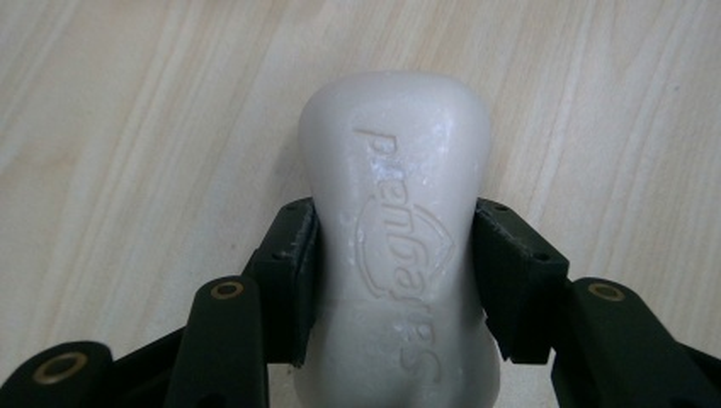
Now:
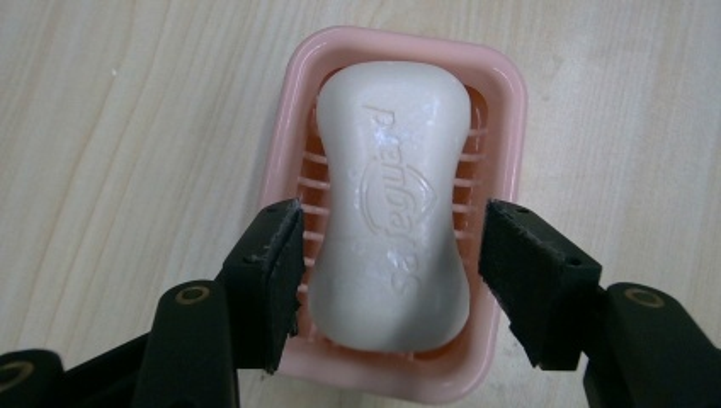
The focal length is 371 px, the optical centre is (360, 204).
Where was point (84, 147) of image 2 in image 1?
out of view
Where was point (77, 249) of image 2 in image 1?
out of view
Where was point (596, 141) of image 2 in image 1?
out of view
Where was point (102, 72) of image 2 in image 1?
out of view
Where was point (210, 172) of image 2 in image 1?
out of view
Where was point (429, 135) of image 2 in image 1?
moved
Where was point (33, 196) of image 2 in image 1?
out of view
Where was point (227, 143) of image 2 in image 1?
out of view
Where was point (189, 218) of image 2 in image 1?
out of view
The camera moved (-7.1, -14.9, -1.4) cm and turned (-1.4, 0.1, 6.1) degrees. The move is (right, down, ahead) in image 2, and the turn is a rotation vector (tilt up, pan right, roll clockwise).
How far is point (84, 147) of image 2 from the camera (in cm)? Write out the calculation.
Match in image 1: out of view, so can't triangulate
Depth by eye ≈ 16.3 cm
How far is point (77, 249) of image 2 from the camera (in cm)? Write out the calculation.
Match in image 1: out of view, so can't triangulate
Depth by eye ≈ 15.9 cm
